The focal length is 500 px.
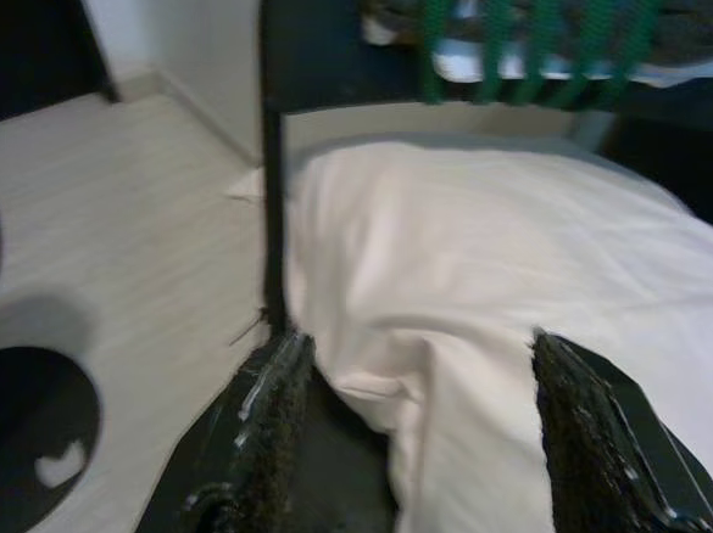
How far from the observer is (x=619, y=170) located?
1.442ft

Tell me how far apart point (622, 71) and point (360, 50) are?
18.4cm

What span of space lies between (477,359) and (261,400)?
0.191 meters

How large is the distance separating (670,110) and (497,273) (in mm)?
220

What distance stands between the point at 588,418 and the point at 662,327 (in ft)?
0.750

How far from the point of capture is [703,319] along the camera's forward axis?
28.1 centimetres

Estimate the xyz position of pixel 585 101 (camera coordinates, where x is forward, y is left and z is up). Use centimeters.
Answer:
(37.7, -17.5, 12.5)

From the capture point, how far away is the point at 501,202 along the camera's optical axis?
0.348 meters

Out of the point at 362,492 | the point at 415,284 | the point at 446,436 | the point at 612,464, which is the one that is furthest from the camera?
the point at 362,492

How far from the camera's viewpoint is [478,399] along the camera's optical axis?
0.245m

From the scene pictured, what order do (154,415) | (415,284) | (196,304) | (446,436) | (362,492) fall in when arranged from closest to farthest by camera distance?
(446,436) → (415,284) → (362,492) → (154,415) → (196,304)

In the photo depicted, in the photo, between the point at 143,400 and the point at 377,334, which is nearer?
the point at 377,334

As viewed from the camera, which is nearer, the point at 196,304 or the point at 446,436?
the point at 446,436

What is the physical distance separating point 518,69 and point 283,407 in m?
0.328

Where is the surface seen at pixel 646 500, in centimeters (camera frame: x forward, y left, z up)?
(6.6, -3.9, -3.1)

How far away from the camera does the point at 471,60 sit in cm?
34.2

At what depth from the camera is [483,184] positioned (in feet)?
1.208

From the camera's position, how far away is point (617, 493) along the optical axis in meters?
0.071

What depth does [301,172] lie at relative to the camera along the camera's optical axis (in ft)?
1.444

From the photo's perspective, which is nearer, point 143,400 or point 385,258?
point 385,258

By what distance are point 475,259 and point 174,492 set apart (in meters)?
0.259

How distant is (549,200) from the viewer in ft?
1.163

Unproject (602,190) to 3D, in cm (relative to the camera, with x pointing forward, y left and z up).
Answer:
(37.5, -18.6, 5.7)
